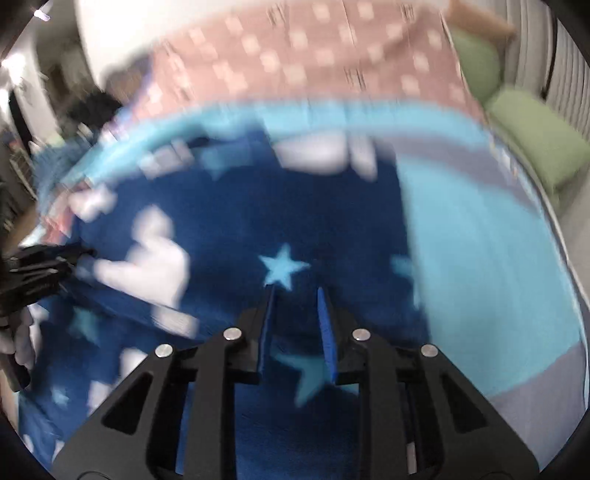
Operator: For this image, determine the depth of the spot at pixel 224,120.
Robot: 54 cm
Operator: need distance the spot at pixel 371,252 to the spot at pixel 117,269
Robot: 17 cm
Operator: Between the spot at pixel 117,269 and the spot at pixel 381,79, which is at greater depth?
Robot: the spot at pixel 381,79
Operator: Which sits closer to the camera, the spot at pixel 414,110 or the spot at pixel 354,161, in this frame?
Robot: the spot at pixel 354,161
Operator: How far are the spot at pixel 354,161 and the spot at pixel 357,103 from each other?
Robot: 48 cm
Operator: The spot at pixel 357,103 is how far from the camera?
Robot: 53 cm
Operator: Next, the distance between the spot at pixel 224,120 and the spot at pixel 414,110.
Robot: 51 cm
